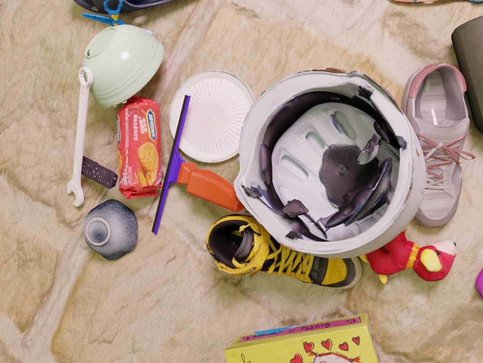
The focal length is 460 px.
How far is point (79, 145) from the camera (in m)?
0.798
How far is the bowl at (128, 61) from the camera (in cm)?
76.8
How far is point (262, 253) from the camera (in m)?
0.650
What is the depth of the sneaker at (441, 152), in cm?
63.7
